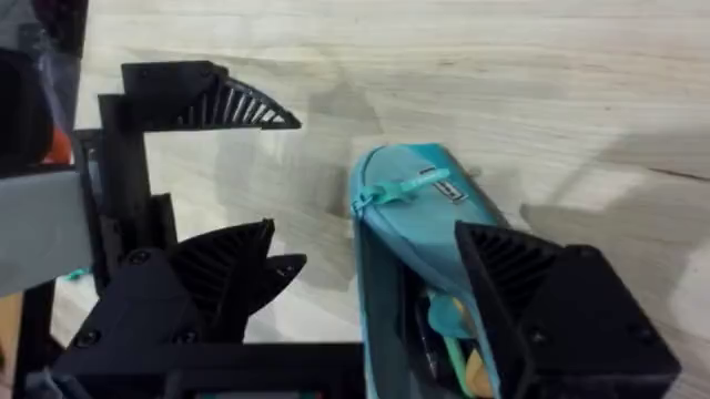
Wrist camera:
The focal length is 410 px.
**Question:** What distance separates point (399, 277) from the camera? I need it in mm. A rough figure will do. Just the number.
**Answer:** 300

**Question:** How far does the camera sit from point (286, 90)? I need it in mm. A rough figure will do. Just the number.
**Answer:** 421

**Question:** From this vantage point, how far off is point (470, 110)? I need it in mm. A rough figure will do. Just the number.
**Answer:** 316

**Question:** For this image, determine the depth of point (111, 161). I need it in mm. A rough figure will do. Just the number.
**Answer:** 233

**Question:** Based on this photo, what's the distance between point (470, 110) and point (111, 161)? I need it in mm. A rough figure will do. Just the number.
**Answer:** 248

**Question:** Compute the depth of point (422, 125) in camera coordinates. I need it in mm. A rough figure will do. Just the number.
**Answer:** 338

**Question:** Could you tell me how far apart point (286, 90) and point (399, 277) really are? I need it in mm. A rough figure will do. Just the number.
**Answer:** 234

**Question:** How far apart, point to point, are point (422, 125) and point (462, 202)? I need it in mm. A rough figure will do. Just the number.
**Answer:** 89

